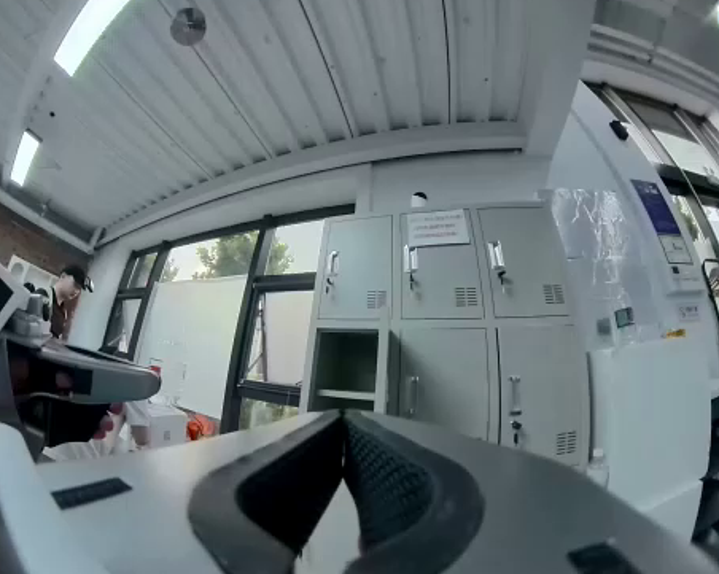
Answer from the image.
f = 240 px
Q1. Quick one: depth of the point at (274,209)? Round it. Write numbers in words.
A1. two hundred five centimetres

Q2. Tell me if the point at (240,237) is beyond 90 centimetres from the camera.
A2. yes

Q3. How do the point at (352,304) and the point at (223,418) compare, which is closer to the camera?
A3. the point at (352,304)

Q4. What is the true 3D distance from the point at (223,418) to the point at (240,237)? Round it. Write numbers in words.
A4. one hundred sixty-five centimetres

